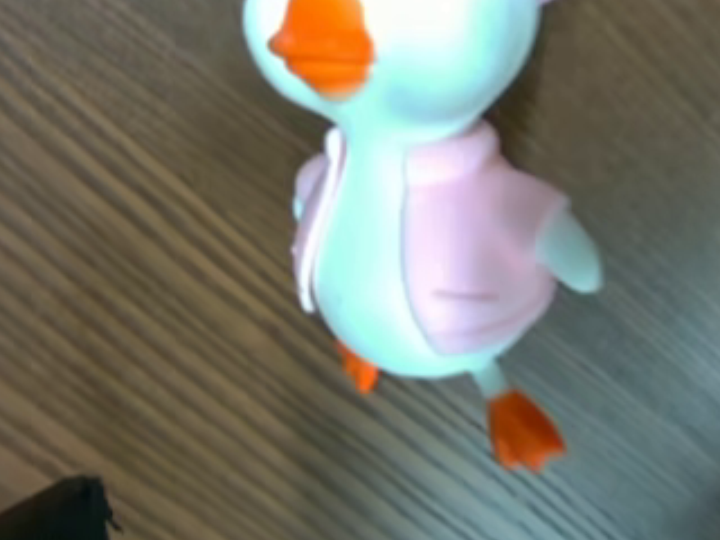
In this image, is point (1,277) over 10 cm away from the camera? Yes.
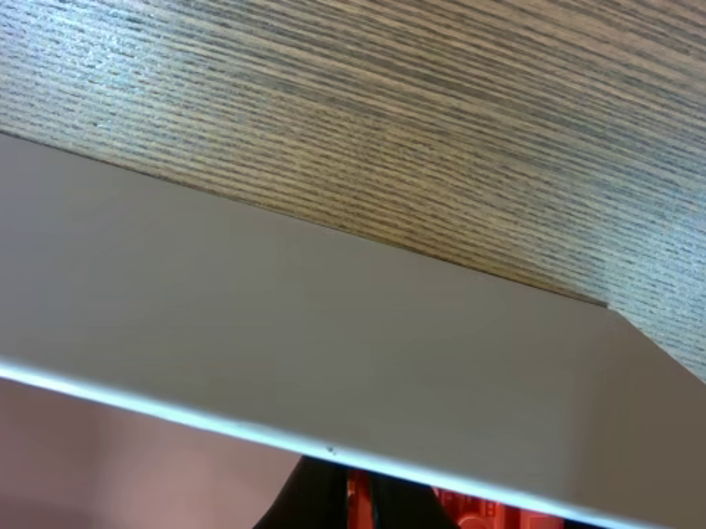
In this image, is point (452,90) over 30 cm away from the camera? No.
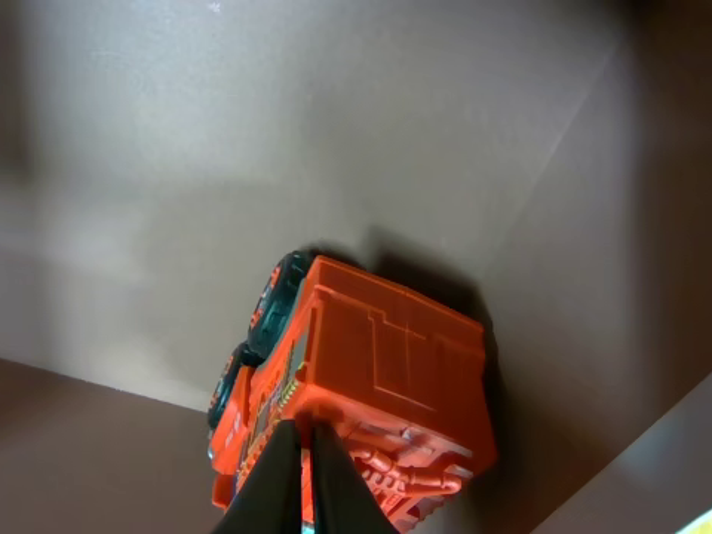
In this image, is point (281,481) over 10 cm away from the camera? No.
